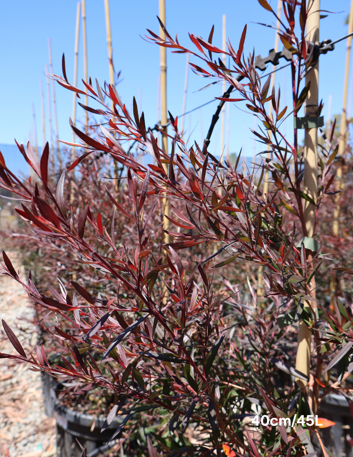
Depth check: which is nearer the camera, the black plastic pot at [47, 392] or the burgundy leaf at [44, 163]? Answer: The burgundy leaf.
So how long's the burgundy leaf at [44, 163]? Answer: 6.0 cm.
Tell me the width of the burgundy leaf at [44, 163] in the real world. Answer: 1.0 cm.
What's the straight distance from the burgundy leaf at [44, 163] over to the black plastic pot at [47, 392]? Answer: 177.6 cm.
